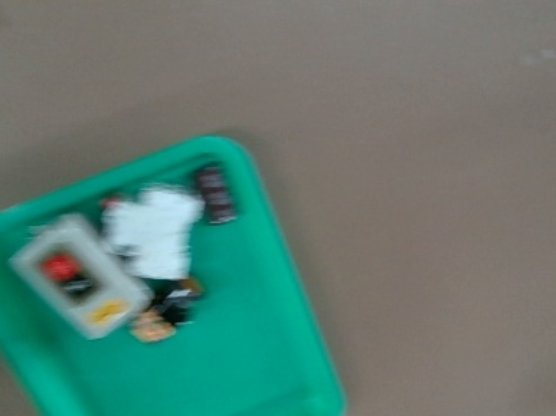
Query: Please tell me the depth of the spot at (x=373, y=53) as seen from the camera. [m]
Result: 0.496 m
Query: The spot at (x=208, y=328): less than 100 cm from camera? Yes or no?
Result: yes
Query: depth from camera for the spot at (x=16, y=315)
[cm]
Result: 49.6 cm
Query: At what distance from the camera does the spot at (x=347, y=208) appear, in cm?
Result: 53.3 cm
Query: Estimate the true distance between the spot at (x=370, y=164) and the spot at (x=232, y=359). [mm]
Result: 236 mm
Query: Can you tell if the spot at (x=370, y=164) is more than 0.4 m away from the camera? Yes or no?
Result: yes
